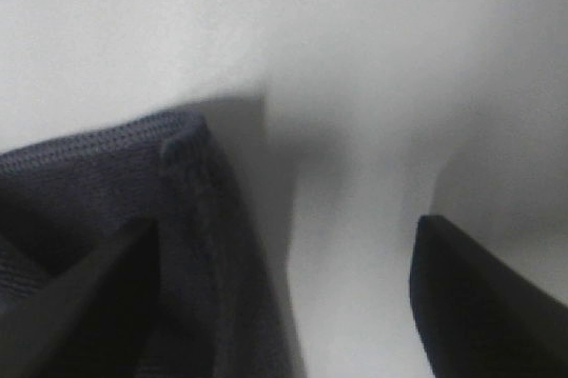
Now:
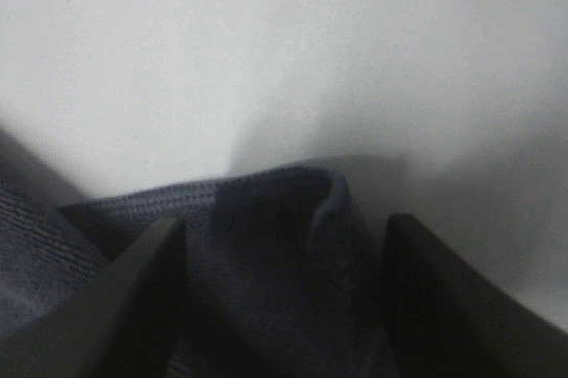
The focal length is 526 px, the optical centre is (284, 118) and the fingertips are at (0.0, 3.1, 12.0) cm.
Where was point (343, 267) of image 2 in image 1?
[200, 193]
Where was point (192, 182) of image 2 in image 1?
[66, 136]
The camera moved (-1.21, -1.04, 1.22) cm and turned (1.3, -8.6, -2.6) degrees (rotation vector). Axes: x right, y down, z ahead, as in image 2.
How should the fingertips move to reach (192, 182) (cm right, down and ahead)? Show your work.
Same point in image 1: (66, 136)
Lens distortion: small
Without the rotation = (66, 136) rotated by (-1.3, 8.6, 2.6) degrees = (153, 139)
Shift in y = 139 - 182 = -43 px
Pixels from centre = 139 - 118 = 21 px
Depth = (focal length · move down - pixels from centre · move ahead) / shift = (526 · (-1.04) - 21 · 1.22) / (-43) = (-547.04 - 25.62) / (-43) = -572.66 / (-43) = 13.3 cm
Right of the camera = (x - centre x) · depth / focal length = (192 - 284) · 13.3 / 526 = -2.3 cm
Down from the camera = (y - centre y) · depth / focal length = (182 - 118) · 13.3 / 526 = 1.6 cm
From the fingertips = (right, down, depth) - fingertips = (-2.3, 1.6, 13.3) - (0.0, 3.1, 12.0) = (-2.3, -1.5, 1.3) cm
Between the fingers? no
